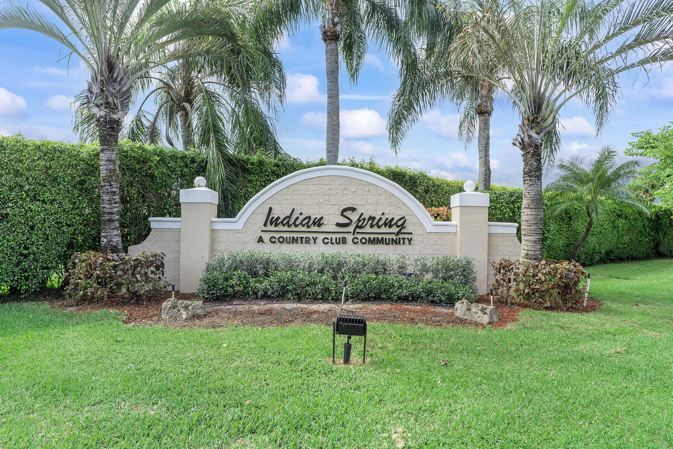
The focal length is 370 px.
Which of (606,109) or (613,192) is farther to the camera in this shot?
(613,192)

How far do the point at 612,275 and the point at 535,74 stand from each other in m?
10.1

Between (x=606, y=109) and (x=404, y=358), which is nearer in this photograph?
(x=404, y=358)

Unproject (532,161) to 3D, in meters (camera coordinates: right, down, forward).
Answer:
(4.21, -1.35, 8.06)

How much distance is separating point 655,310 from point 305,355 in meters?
7.42

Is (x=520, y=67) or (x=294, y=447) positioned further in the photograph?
(x=520, y=67)

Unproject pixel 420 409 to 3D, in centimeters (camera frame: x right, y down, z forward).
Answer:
(73, 162, 328)

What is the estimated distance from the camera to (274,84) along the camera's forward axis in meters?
12.1

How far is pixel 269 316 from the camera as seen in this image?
614 cm

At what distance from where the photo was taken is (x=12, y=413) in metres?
3.21

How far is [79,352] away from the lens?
450 cm

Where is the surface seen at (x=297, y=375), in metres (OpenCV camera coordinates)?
(-0.41, 1.56, 3.88)

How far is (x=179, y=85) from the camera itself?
12.6 m

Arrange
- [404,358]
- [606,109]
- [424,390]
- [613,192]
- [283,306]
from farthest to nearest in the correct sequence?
[613,192] → [606,109] → [283,306] → [404,358] → [424,390]

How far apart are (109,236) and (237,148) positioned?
522 centimetres

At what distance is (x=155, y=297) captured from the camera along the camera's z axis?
293 inches

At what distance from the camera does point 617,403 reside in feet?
11.4

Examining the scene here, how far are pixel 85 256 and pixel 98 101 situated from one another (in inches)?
123

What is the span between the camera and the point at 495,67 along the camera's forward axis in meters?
9.16

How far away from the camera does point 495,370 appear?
4.08 m

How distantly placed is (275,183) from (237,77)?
12.6 ft

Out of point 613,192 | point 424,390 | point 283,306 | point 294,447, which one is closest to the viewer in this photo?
point 294,447

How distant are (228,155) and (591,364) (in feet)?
28.8
